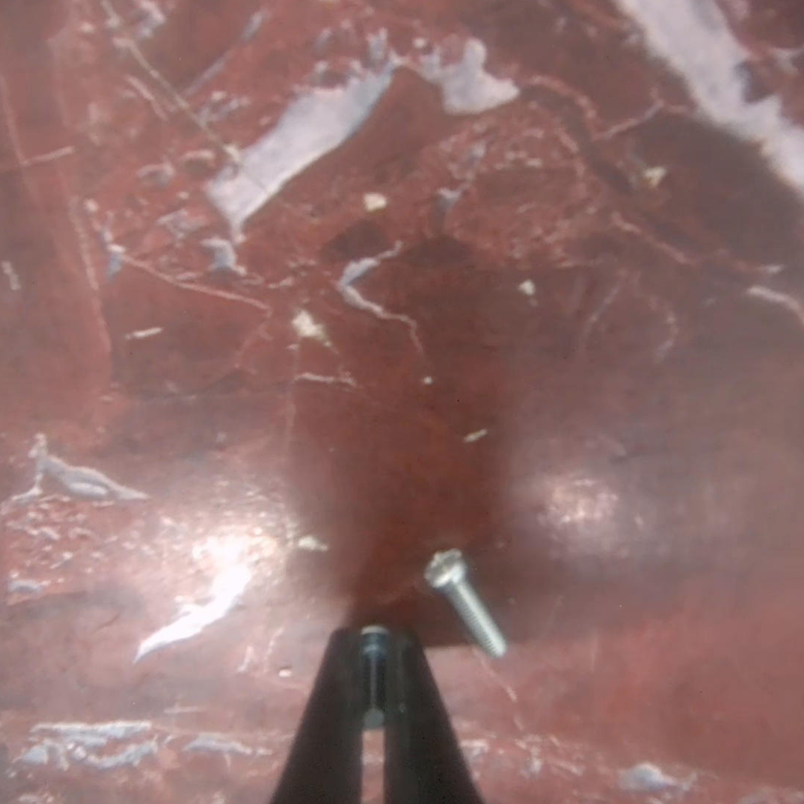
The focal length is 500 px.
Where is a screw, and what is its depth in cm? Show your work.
Location: (448, 574)
Edges: (437, 553), (488, 654)
Size in the image = √((488 - 437)² + (654 - 553)²) = 113 px
True size ≈ 2.2 cm
Depth = focal length × true size / size in the image = 500 × 2.2 / 113 = 9.7 cm
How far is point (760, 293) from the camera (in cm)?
8.0
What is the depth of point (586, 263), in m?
0.081
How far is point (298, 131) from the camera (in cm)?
7.9
